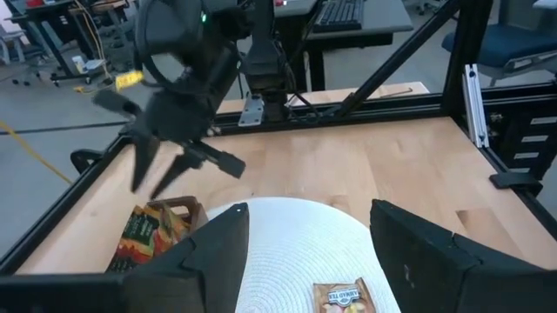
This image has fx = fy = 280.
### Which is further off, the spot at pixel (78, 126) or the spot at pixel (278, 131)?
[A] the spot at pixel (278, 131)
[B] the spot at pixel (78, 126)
B

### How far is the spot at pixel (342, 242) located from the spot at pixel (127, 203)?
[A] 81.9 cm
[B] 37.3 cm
B

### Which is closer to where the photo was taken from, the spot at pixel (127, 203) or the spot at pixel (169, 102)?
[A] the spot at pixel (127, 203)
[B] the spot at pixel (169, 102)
B

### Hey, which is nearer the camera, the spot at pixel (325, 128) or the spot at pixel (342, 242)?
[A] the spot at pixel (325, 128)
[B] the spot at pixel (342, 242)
B

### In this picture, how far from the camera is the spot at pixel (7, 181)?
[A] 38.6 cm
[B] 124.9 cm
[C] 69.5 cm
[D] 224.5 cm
D

